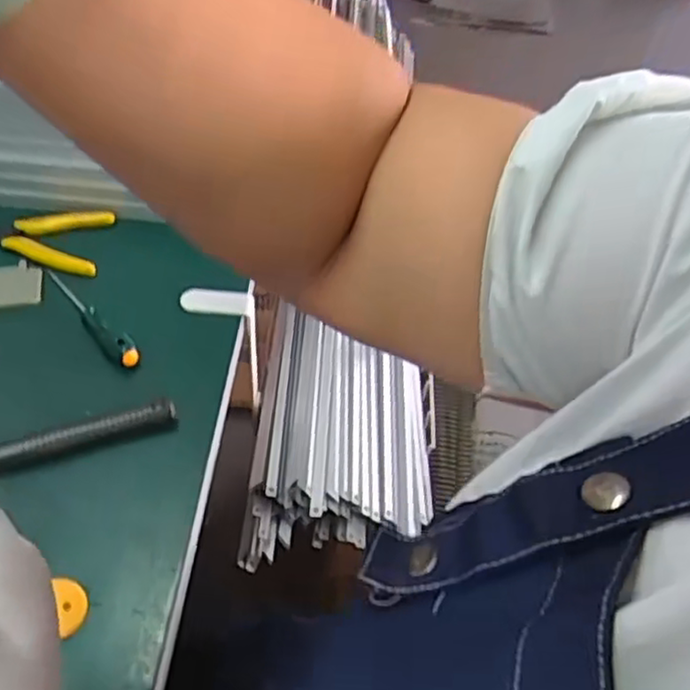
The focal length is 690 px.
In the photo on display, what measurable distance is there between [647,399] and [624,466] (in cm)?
2.2

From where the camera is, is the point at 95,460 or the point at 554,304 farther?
the point at 95,460

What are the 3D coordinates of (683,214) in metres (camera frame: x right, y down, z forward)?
(0.103, -0.040, 0.217)

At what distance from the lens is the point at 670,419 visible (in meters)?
0.216

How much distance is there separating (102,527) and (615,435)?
379 millimetres

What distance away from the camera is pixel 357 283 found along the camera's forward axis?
298 millimetres

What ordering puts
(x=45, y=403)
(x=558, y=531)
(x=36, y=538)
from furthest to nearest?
(x=45, y=403)
(x=36, y=538)
(x=558, y=531)

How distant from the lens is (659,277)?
8.62 inches

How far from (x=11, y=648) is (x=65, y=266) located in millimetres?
443

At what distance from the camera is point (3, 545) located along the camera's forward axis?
0.804 feet

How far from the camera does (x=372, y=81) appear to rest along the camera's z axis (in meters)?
0.267

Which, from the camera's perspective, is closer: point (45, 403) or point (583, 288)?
point (583, 288)

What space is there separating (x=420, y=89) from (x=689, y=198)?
117mm

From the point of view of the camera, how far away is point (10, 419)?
525mm

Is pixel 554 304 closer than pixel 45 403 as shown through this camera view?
Yes

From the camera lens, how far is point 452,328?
30.6 centimetres

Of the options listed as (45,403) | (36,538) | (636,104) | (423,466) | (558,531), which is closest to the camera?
(558,531)

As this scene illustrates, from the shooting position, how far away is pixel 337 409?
2.039 ft

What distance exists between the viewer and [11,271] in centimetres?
59.0

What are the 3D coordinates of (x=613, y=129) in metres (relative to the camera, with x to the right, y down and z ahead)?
(0.092, -0.074, 0.244)

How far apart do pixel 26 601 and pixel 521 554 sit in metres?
0.173

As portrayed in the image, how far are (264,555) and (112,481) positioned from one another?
19.5 centimetres

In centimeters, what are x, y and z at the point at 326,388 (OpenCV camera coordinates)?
(-1.7, 3.9, 61.2)
